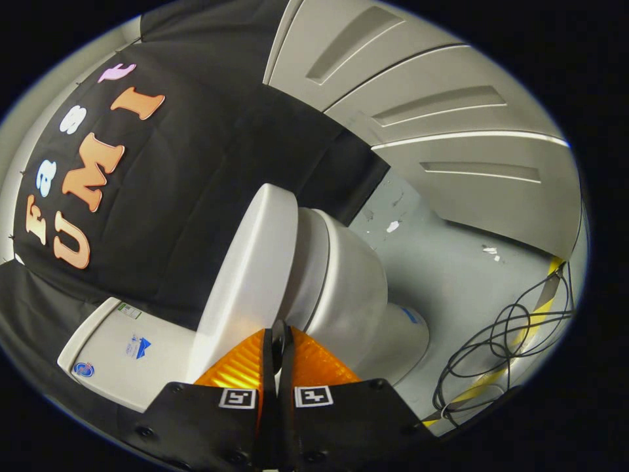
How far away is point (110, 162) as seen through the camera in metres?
0.611

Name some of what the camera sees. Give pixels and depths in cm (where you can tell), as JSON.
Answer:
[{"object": "toilet lid", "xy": [246, 275]}, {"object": "tank", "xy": [128, 347], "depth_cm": 28.6}, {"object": "bowl", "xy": [344, 288]}]

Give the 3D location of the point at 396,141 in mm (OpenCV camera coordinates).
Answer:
(145, -181, 313)

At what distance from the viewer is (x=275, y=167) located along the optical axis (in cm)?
89.0

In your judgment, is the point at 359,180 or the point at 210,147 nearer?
the point at 210,147

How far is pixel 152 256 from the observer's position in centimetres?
83.2

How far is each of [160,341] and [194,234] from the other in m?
0.614

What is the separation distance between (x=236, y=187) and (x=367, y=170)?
61.8 centimetres

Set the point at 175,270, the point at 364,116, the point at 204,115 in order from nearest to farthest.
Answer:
1. the point at 364,116
2. the point at 204,115
3. the point at 175,270

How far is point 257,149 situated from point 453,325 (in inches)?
39.15

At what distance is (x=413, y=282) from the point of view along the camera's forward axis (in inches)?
21.76

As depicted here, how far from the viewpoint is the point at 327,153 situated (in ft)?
3.032

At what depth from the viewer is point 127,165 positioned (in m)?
0.658

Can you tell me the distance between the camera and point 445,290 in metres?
0.462

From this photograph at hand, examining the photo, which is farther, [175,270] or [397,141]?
[175,270]

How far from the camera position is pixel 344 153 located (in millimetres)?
934

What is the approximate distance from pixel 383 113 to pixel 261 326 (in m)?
0.335

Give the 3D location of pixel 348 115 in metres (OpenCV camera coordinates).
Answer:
(0.066, -0.232, 0.305)
